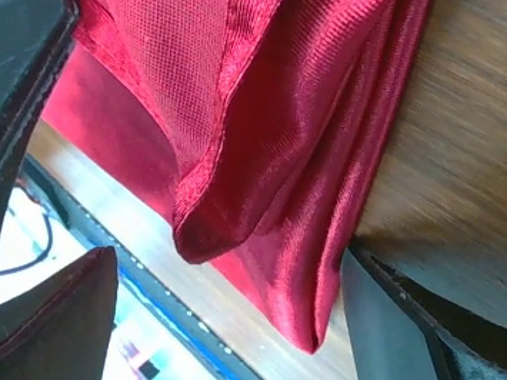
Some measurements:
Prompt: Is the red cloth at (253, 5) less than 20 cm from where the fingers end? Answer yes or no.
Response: yes

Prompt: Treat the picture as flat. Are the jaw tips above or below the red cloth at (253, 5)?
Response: below

